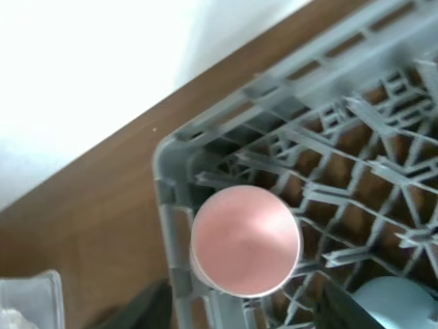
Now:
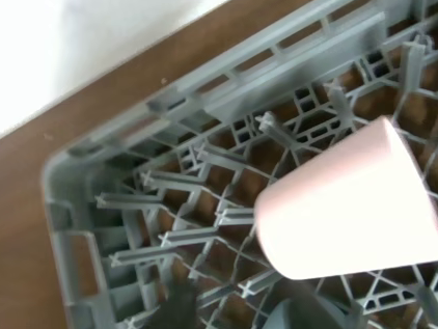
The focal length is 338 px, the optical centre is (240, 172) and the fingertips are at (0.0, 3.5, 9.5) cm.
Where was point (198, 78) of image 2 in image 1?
[291, 65]
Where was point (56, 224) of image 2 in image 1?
[163, 198]
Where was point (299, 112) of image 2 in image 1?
[389, 95]
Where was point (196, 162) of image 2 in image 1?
[286, 147]
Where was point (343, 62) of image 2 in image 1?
out of view
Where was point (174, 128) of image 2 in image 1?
[266, 115]
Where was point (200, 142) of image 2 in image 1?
[290, 129]
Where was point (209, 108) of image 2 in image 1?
[299, 94]
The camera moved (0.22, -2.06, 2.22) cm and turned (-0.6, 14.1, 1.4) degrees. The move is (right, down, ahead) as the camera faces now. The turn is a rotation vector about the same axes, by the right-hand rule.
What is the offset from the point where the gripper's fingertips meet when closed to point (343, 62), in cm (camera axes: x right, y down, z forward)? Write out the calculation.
In image 1: out of view, so can't triangulate
Depth by eye ~ 29.4 cm
Right of the camera = (x - centre x) * depth / focal length = (343 - 240) * 29.4 / 338 = 9.0 cm
Down from the camera = (y - centre y) * depth / focal length = (62 - 172) * 29.4 / 338 = -9.6 cm
From the fingertips = (right, down, depth) - fingertips = (9.0, -9.6, 29.4) - (0.0, 3.5, 9.5) = (9.0, -13.1, 19.9) cm
Would closing now pinch that exact spot? no
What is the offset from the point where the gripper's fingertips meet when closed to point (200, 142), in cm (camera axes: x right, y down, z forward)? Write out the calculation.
In image 1: (290, 129)
Lens distortion: small
Corrected for the turn = (290, 129) rotated by (0.6, -14.1, -1.4) degrees = (205, 125)
Disparity in y = 125 - 142 = -17 px
Pixels from centre = 125 - 172 = -47 px
Depth = (focal length * move down - pixels from centre * move ahead) / disparity = (338 * (-2.06) - (-47) * 2.22) / (-17) = (-696.28 - (-104.34)) / (-17) = -591.94 / (-17) = 34.8 cm
Right of the camera = (x - centre x) * depth / focal length = (200 - 240) * 34.8 / 338 = -4.1 cm
Down from the camera = (y - centre y) * depth / focal length = (142 - 172) * 34.8 / 338 = -3.1 cm
From the fingertips = (right, down, depth) - fingertips = (-4.1, -3.1, 34.8) - (0.0, 3.5, 9.5) = (-4.1, -6.6, 25.3) cm
Would closing now pinch that exact spot? no
